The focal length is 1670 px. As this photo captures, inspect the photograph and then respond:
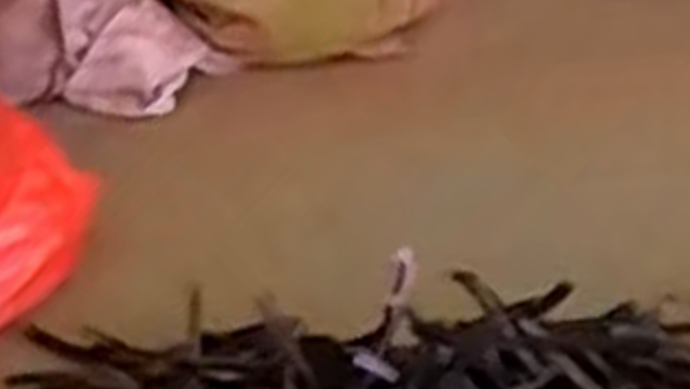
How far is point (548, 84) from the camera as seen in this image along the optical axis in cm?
97.8

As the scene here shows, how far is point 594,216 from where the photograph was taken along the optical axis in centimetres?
87.9

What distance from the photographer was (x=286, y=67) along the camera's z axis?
100.5 centimetres

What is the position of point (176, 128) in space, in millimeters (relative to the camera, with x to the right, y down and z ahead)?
(-99, -39, 981)

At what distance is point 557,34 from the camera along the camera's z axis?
40.29 inches

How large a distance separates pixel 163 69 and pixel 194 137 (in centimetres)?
4.5

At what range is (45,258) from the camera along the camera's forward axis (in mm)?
831

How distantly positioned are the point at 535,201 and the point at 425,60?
0.487 ft

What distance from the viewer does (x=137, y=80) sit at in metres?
0.974

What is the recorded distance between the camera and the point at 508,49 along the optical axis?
1.009 meters

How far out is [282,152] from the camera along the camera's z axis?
3.142ft

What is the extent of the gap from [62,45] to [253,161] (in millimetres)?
134

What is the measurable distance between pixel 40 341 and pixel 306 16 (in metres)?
0.295

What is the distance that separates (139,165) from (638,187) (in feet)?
0.930

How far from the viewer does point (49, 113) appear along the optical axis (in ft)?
3.240

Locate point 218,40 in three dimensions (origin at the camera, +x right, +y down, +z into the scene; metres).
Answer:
(-0.076, -0.093, 1.002)

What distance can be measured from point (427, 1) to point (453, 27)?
2.6cm

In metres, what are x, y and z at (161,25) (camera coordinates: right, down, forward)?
(-0.109, -0.101, 0.990)
